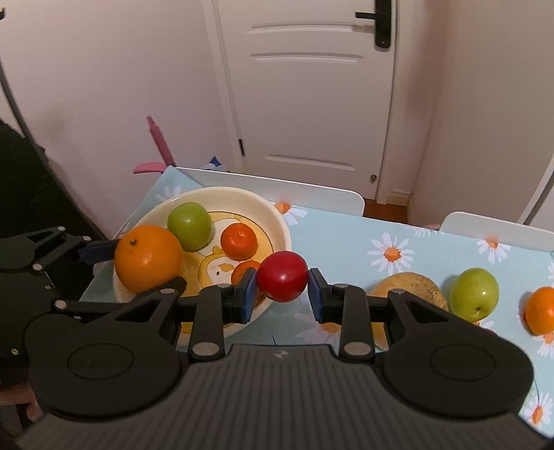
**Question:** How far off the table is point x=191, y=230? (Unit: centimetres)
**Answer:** 3.8 cm

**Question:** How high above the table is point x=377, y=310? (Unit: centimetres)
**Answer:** 15.0 cm

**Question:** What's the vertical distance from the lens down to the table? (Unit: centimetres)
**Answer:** 24.2 cm

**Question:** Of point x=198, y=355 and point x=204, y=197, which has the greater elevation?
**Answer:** point x=198, y=355

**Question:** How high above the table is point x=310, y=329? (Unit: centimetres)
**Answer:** 0.0 cm

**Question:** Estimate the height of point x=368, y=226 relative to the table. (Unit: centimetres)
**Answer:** 0.0 cm

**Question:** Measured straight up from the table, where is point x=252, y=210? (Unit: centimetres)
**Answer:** 1.7 cm

